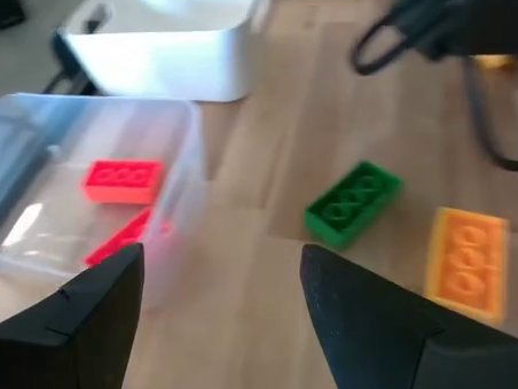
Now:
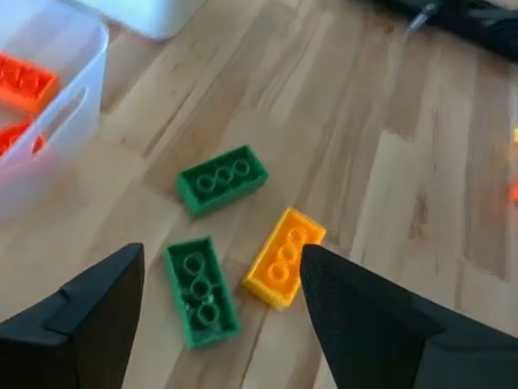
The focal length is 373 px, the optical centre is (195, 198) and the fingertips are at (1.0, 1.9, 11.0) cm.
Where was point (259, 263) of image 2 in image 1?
[435, 278]
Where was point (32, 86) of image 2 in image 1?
[142, 179]
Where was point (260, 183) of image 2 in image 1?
[397, 192]
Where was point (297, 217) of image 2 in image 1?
[457, 216]
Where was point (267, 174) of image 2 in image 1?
[400, 181]
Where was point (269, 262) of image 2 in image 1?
[446, 274]
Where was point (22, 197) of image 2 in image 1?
[163, 280]
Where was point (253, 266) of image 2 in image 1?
[428, 284]
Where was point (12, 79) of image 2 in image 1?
[124, 179]
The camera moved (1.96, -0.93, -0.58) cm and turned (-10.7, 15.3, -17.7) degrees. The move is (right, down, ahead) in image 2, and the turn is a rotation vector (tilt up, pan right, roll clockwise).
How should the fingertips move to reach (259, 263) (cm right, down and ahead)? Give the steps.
Match in image 1: (435, 278)
Lens distortion: small
Without the rotation = (435, 278) rotated by (10.7, -15.3, 17.7) degrees = (289, 248)
Disparity in x = 289 − 259 = 30 px
Pixels from centre = 289 − 195 = 94 px
Depth = (focal length × move right − pixels from centre × move ahead) / disparity = (373 × 1.96 − 94 × (-0.58)) / 30 = (731.08 − (-54.52)) / 30 = 785.6 / 30 = 26.2 cm
Right of the camera = (x − centre x) × depth / focal length = (259 − 195) × 26.2 / 373 = 4.5 cm
Down from the camera = (y − centre y) × depth / focal length = (263 − 198) × 26.2 / 373 = 4.6 cm
From the fingertips = (right, down, depth) − fingertips = (4.5, 4.6, 26.2) − (1.0, 1.9, 11.0) = (3.5, 2.7, 15.2) cm
Is that point where the fingertips would close? no
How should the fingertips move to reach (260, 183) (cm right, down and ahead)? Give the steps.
Match in image 1: (397, 192)
Lens distortion: small
Without the rotation = (397, 192) rotated by (10.7, -15.3, 17.7) degrees = (287, 168)
Disparity in x = 287 − 260 = 27 px
Pixels from centre = 287 − 195 = 92 px
Depth = (focal length × move right − pixels from centre × move ahead) / disparity = (373 × 1.96 − 92 × (-0.58)) / 27 = (731.08 − (-53.36)) / 27 = 784.44 / 27 = 29.1 cm
Right of the camera = (x − centre x) × depth / focal length = (260 − 195) × 29.1 / 373 = 5.1 cm
Down from the camera = (y − centre y) × depth / focal length = (183 − 198) × 29.1 / 373 = -1.2 cm
From the fingertips = (right, down, depth) − fingertips = (5.1, -1.2, 29.1) − (1.0, 1.9, 11.0) = (4.1, -3.1, 18.1) cm
Is that point where the fingertips would close? no
